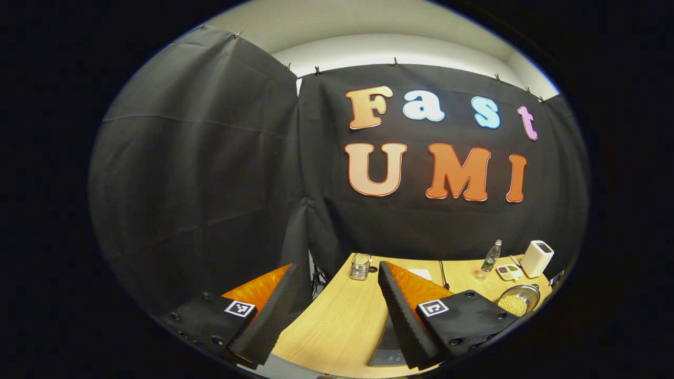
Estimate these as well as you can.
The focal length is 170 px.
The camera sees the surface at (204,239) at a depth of 0.40 m.
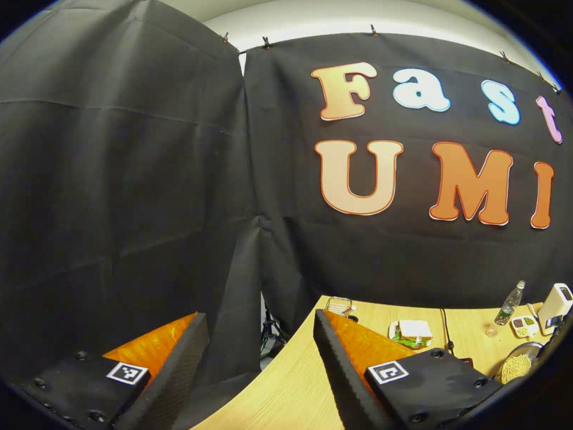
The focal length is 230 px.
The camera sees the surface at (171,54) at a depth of 0.48 m.
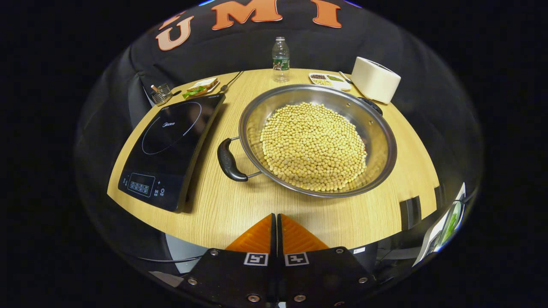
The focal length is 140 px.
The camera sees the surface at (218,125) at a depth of 0.31 m.
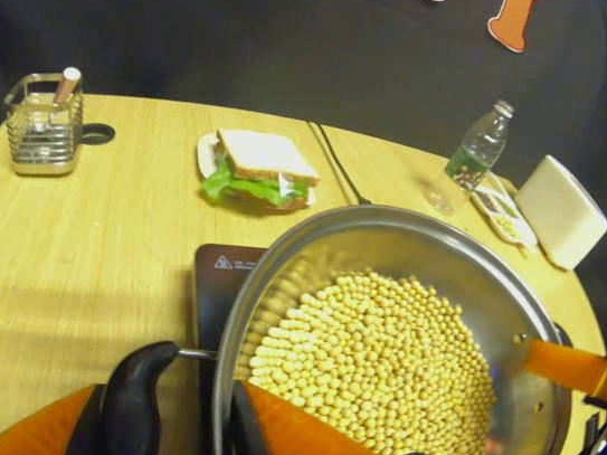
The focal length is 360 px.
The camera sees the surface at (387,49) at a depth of 0.53 m.
